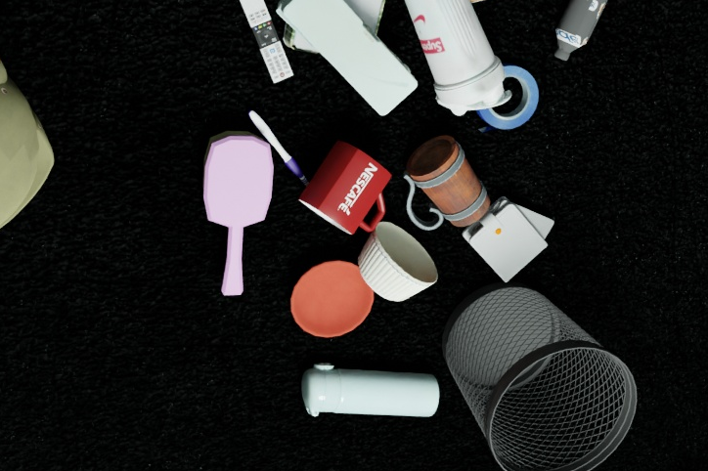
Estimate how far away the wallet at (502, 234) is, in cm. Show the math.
Endpoints: (494, 272), (552, 219)
Physical size ≈ 11.7 cm
Size in pixels = √((552 - 494)² + (272 - 219)²) = 79 px
Focal length ≈ 900 px
Depth = focal length × physical size / size in pixels = 900 × 11.7 / 79 = 133.3 cm
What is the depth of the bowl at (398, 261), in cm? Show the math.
Endpoints: (376, 225), (434, 283)
Physical size ≈ 11.6 cm
Size in pixels = √((434 - 376)² + (283 - 225)²) = 82 px
Depth = focal length × physical size / size in pixels = 900 × 11.6 / 82 = 127.3 cm
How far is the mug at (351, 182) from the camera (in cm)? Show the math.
Endpoints: (316, 171), (384, 215)
Physical size ≈ 11.0 cm
Size in pixels = √((384 - 316)² + (215 - 171)²) = 81 px
Depth = focal length × physical size / size in pixels = 900 × 11.0 / 81 = 122.2 cm
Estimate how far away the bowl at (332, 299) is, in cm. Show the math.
Endpoints: (290, 299), (374, 299)
Physical size ≈ 12.2 cm
Size in pixels = 374 - 290 = 84 px
Depth = focal length × physical size / size in pixels = 900 × 12.2 / 84 = 130.7 cm
